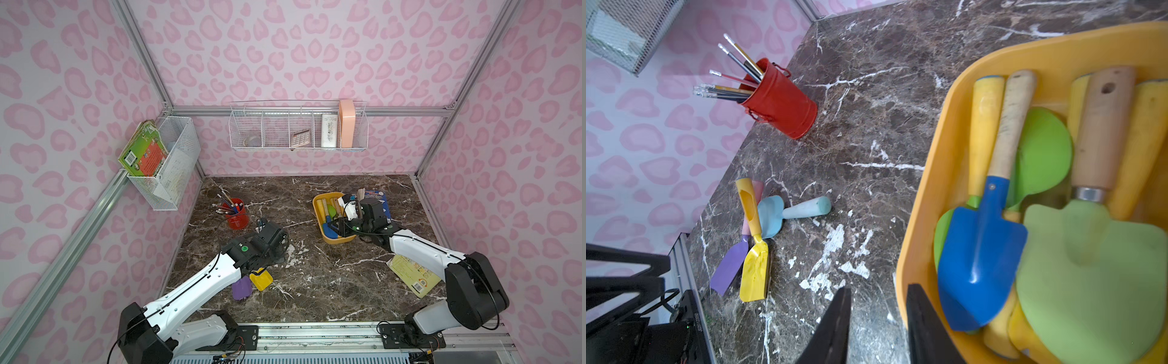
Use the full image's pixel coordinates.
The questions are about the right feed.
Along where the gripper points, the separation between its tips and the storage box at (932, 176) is 0.106 metres.
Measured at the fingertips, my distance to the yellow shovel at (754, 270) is 0.359 metres.
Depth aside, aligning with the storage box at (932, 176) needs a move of 0.052 metres right and 0.010 metres up.
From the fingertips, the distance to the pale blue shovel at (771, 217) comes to 0.343 metres.
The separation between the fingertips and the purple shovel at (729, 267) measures 0.405 metres.
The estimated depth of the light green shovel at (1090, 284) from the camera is 0.136 metres.
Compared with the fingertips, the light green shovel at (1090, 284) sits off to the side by 0.143 metres right.
